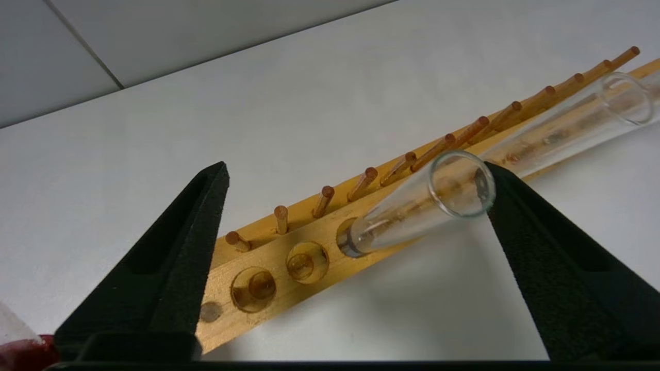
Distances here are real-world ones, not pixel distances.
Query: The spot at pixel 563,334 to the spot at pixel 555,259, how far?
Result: 0.7 in.
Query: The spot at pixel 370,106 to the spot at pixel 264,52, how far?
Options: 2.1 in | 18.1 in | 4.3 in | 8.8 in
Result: 4.3 in
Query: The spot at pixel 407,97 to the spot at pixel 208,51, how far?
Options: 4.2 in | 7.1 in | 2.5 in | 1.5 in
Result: 7.1 in
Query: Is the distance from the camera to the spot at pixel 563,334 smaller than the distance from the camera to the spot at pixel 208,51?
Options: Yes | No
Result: Yes
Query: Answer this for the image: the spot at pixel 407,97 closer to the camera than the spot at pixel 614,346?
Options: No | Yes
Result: No
